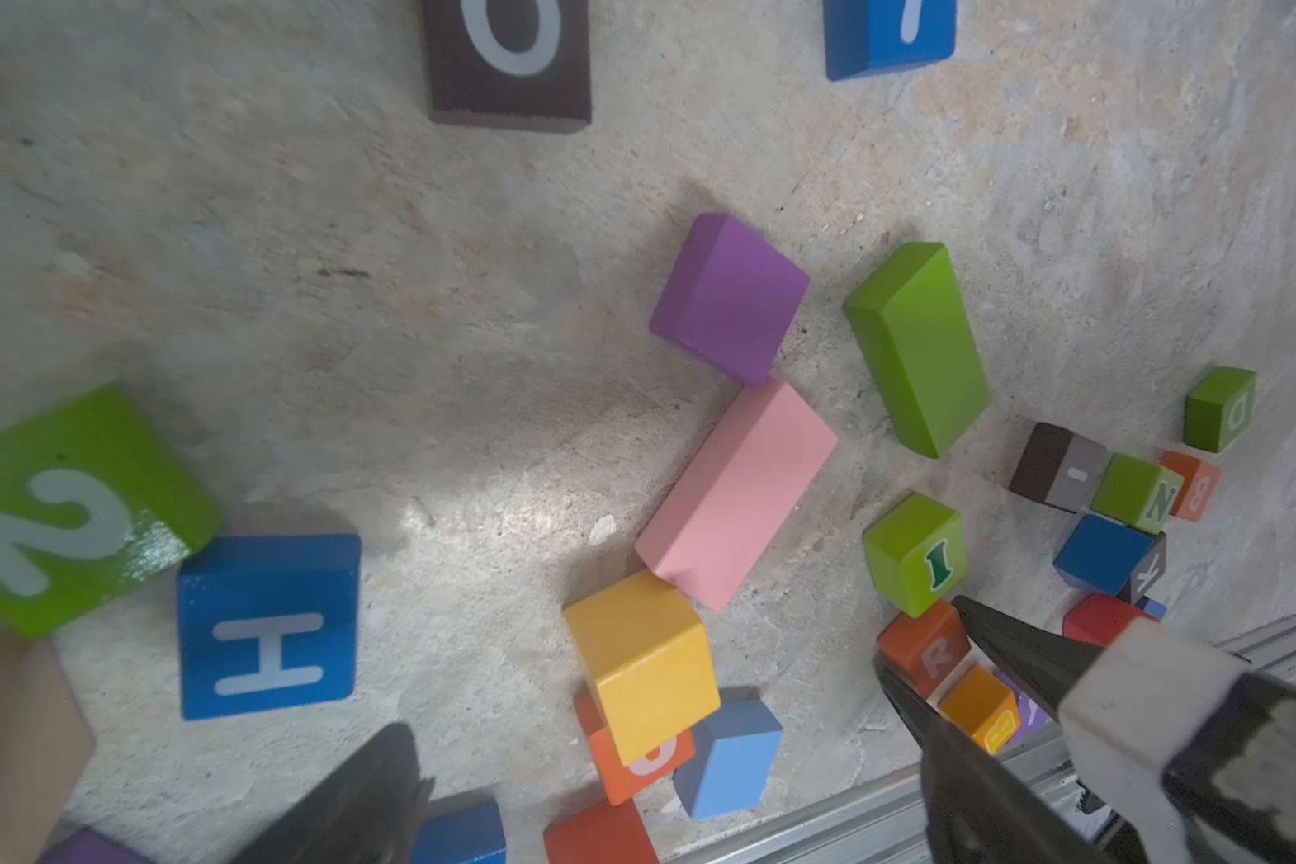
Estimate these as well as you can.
In reality, the green block at pixel 903,309 is 32 mm wide.
Measured across, the yellow cube at pixel 639,632 comes to 29 mm.
The physical width of the pink block at pixel 737,491 comes out to 31 mm.
Based on the photo, the length of the pink block at pixel 737,491 is estimated at 57 mm.
